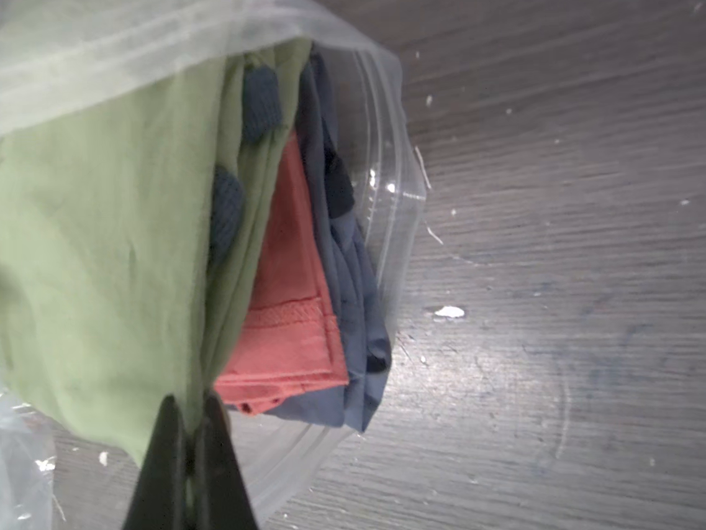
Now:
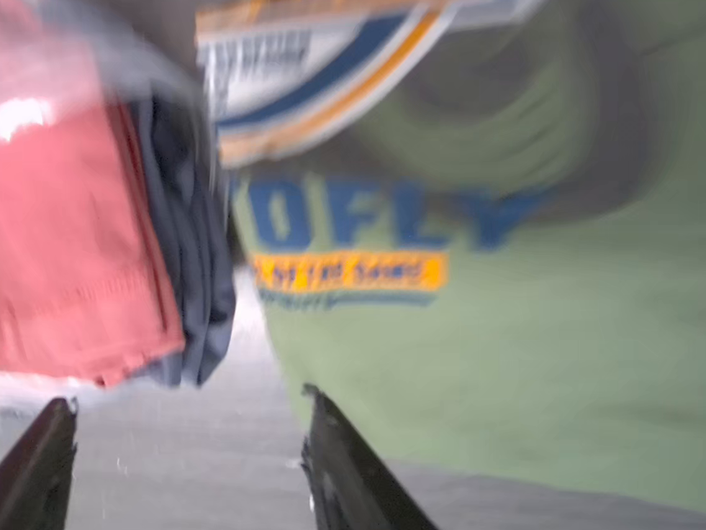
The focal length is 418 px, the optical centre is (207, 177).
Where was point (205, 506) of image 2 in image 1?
out of view
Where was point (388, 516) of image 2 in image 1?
on the gripper
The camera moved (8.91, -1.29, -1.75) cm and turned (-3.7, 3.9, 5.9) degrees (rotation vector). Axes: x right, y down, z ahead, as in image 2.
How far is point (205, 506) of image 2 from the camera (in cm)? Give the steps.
In image 1: out of view, so can't triangulate
Depth by eye ≈ 22.7 cm
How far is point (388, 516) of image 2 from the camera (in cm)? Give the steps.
In image 1: it moves with the camera, so can't triangulate
Depth by eye ≈ 6.3 cm
